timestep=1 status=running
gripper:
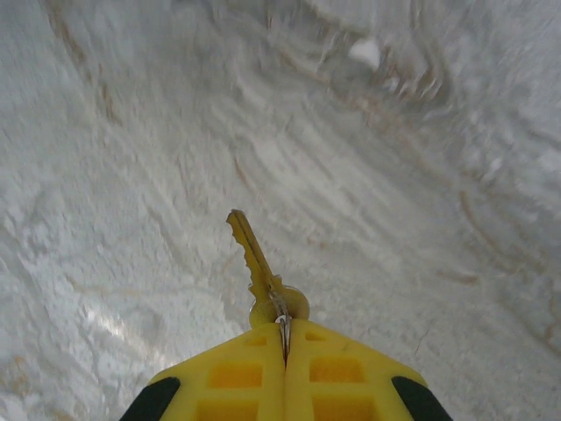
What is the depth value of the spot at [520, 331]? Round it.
18 centimeters
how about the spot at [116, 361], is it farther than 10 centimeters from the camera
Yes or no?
yes
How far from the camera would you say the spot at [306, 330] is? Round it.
8 centimeters
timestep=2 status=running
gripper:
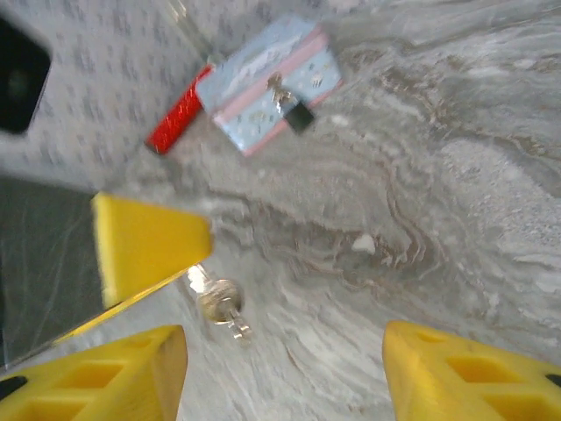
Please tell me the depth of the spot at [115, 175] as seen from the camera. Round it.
66 centimeters
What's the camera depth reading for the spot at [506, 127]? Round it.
29 centimeters
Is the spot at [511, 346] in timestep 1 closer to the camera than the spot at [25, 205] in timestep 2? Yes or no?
no
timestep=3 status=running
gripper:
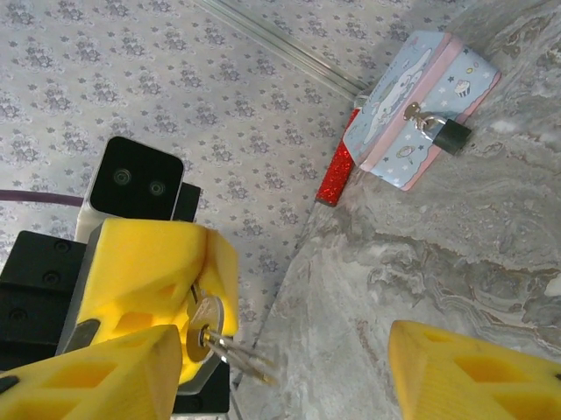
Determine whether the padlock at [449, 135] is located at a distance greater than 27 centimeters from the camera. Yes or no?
yes
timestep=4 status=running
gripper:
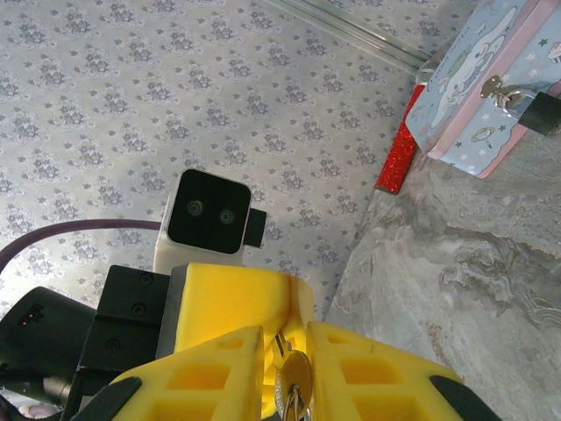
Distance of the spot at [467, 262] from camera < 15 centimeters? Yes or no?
no
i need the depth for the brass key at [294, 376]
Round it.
9 centimeters
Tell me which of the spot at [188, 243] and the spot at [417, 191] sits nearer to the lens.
the spot at [188, 243]
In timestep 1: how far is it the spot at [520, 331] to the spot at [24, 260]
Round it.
28 centimeters
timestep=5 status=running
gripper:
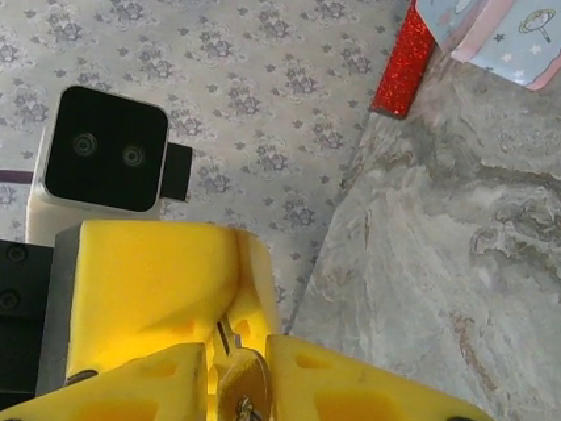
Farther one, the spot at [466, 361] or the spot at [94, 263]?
the spot at [466, 361]
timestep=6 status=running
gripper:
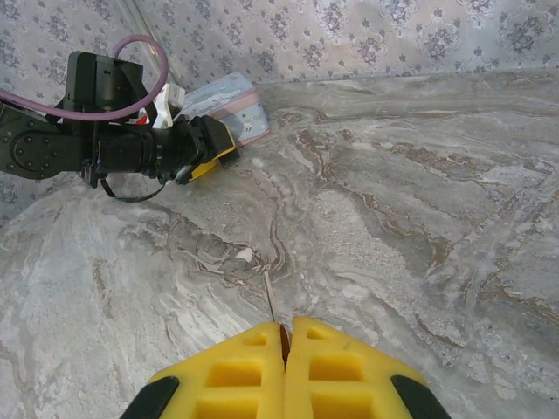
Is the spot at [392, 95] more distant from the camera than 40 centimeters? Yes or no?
yes
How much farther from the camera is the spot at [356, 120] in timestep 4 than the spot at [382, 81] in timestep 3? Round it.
27 centimeters
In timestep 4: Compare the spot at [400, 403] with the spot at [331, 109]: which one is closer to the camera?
the spot at [400, 403]
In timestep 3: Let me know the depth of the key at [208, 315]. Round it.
10 centimeters
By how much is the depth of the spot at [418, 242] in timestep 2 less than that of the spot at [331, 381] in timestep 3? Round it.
13 centimeters
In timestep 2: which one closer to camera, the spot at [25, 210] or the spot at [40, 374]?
the spot at [40, 374]
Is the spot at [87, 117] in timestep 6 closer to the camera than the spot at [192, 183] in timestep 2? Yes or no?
yes
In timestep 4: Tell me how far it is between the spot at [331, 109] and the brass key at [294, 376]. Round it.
72 centimeters
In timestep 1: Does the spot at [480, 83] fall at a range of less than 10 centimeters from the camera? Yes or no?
no
